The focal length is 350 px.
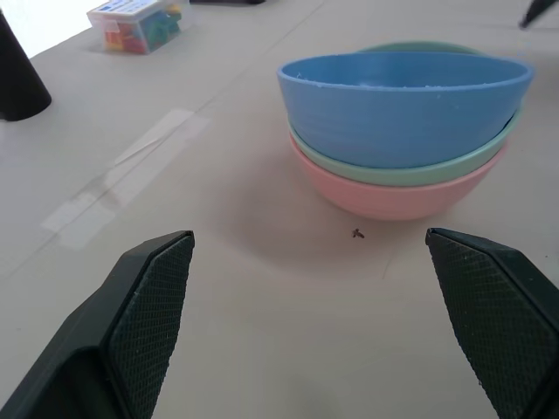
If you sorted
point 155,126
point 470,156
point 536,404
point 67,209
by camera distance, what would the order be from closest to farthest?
1. point 536,404
2. point 470,156
3. point 67,209
4. point 155,126

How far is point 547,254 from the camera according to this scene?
206 mm

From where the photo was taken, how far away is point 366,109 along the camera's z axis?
16.0 centimetres

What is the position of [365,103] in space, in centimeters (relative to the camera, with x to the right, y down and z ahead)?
(4.0, -4.9, 15.8)

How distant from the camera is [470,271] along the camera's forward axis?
0.261 feet

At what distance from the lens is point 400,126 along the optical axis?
161mm

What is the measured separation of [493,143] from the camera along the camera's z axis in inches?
6.97

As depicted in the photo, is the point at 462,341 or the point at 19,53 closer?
the point at 462,341

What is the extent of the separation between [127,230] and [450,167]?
9.35 inches

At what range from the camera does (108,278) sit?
70 mm

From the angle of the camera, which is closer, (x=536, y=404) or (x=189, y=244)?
(x=536, y=404)

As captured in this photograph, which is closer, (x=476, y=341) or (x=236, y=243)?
(x=476, y=341)

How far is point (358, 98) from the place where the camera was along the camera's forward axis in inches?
6.19

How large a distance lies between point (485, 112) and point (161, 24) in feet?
1.767

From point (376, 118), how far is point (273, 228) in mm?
118

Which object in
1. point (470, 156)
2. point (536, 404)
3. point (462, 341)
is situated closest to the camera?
point (536, 404)

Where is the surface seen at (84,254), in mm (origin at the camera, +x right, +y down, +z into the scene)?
(-152, 35, 270)

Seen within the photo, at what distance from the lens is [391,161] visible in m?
0.177

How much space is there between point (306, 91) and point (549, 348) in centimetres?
14.6

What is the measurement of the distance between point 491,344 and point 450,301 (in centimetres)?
1.7

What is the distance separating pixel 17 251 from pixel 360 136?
290 millimetres

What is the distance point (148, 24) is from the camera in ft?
1.718

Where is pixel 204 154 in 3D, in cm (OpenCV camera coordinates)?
(-7.1, -5.3, 33.2)
